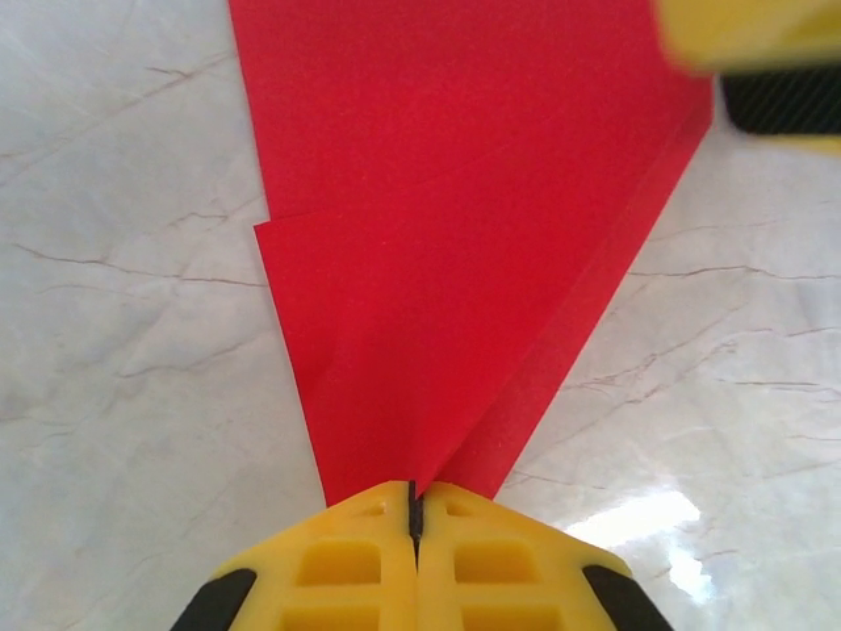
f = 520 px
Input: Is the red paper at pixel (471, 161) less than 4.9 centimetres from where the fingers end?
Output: No.
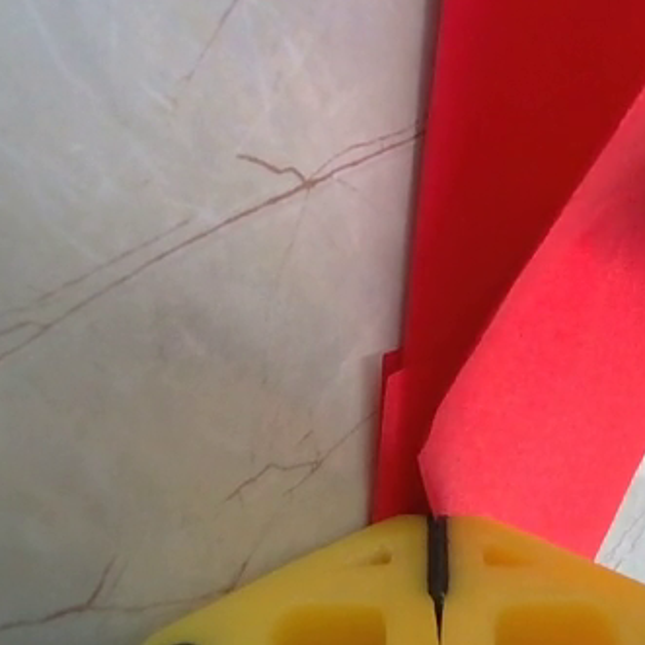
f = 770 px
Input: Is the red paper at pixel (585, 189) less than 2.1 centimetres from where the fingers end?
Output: No.
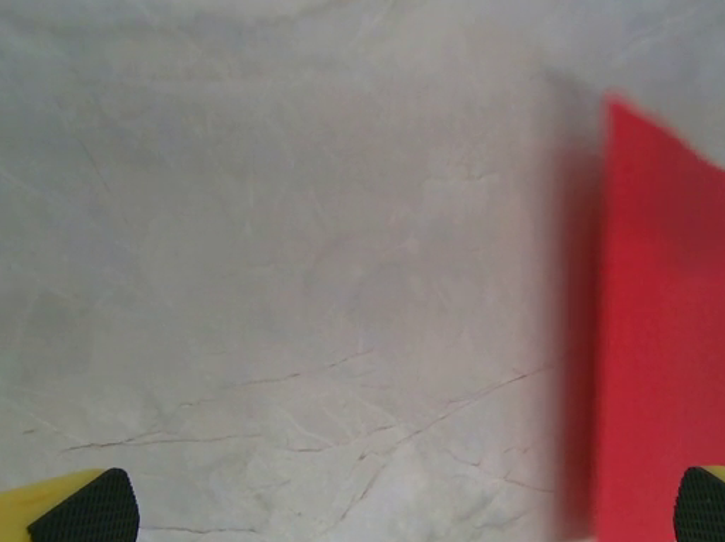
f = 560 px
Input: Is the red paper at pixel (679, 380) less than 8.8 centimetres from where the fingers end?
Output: No.
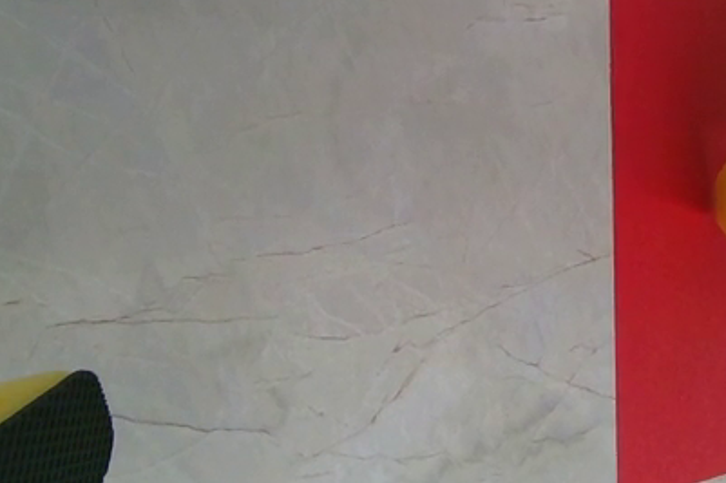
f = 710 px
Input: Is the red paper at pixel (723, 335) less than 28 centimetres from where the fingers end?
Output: Yes.
